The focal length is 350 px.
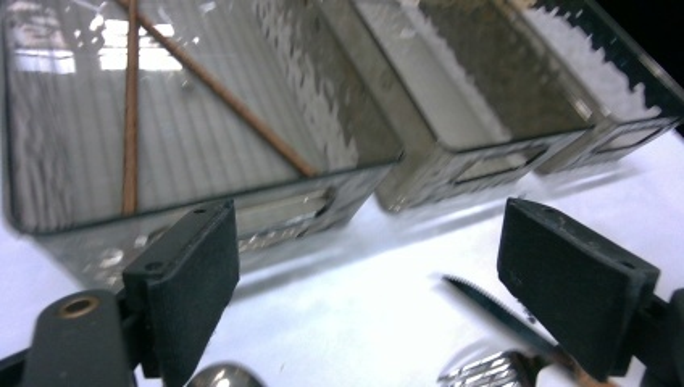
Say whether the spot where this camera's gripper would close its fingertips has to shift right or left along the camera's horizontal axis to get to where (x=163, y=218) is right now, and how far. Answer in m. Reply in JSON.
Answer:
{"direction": "left", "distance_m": 0.071}

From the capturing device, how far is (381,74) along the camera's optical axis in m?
0.22

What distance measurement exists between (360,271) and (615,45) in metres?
0.39

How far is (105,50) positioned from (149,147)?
0.09 metres

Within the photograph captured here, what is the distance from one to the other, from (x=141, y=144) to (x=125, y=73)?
2.40 inches

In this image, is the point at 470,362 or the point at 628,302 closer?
the point at 628,302

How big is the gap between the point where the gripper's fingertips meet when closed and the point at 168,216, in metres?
0.07

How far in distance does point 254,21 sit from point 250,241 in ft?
0.70

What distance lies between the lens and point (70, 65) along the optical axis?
0.736ft

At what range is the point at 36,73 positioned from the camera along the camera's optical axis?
21.0 cm

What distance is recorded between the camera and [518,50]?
0.31 metres

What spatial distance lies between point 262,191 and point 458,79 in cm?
29.0

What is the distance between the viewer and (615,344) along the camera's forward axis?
66 millimetres

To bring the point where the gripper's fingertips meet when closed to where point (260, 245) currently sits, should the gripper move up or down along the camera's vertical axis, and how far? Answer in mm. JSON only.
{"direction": "down", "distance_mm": 22}

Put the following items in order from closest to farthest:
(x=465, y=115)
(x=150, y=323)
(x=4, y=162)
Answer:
(x=150, y=323) < (x=4, y=162) < (x=465, y=115)

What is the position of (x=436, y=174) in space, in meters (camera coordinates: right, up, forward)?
(0.056, 0.011, 0.209)

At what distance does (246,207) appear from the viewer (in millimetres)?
144

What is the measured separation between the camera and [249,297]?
0.621 ft

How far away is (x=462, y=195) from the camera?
27.9cm

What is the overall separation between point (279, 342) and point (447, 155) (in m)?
0.13

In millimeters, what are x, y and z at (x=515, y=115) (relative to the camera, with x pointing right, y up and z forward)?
(160, 72, 320)

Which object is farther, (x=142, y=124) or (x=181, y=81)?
(x=181, y=81)

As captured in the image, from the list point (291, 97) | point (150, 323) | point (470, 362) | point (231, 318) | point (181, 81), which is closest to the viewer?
point (150, 323)

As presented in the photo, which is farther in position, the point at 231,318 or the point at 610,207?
the point at 610,207

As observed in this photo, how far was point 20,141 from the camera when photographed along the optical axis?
126 millimetres

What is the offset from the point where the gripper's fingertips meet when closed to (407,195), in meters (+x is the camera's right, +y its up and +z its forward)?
(0.033, 0.006, 0.112)

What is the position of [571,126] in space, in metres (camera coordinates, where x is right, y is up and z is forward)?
(0.184, 0.054, 0.278)
